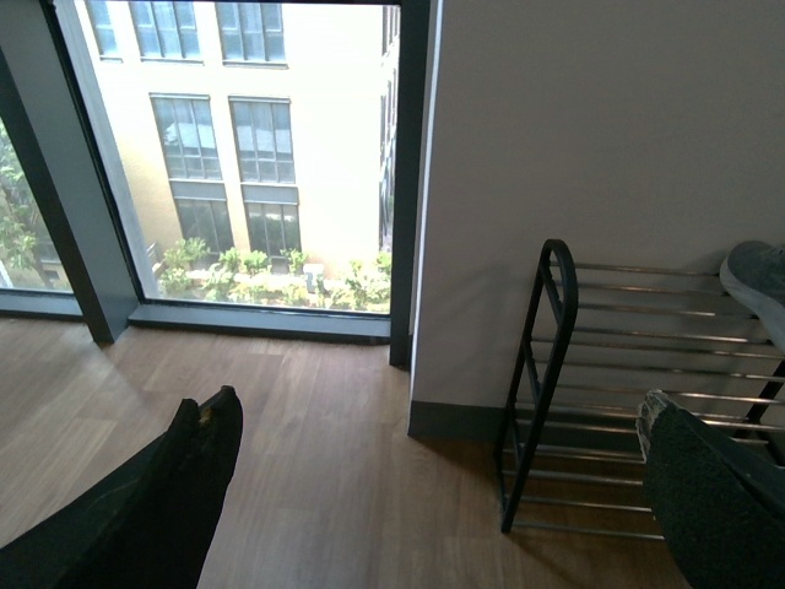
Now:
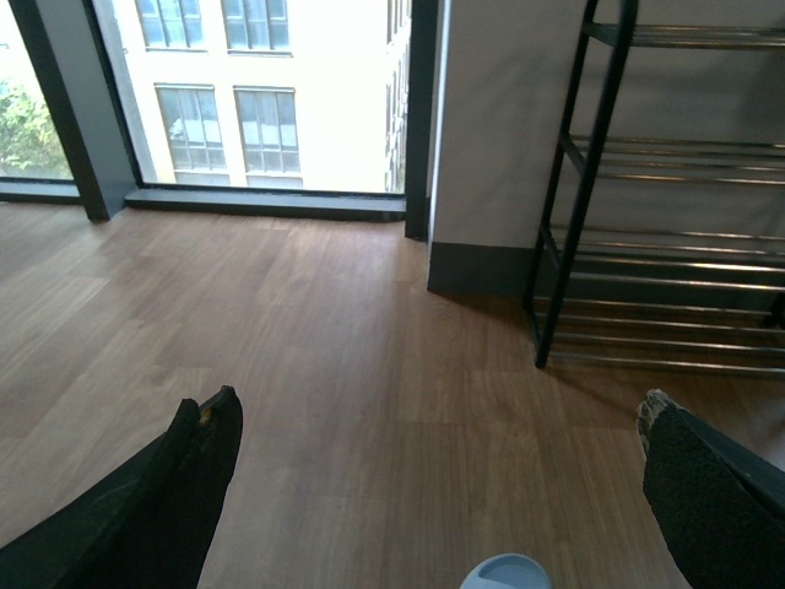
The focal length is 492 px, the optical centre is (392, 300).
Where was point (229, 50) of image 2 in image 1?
[225, 61]
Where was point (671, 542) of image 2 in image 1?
on the gripper
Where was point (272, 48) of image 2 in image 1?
[268, 60]
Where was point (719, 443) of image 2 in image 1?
on the gripper
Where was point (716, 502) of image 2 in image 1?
on the gripper
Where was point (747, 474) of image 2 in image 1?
on the gripper
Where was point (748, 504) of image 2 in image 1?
on the gripper
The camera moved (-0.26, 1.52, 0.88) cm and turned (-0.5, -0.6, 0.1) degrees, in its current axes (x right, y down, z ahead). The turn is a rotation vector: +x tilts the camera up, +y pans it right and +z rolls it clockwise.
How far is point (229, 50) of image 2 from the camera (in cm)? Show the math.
Match in image 1: (225, 61)
Lens distortion: small
Without the rotation = (225, 61) rotated by (0.5, 0.6, -0.1) degrees = (230, 57)
Disparity in y = 57 - 50 = 7 px, too small to triangulate
Estimated depth ≈ 134.4 cm
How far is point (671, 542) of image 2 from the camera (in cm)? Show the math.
Match in image 1: it moves with the camera, so can't triangulate
Estimated depth ≈ 8.8 cm
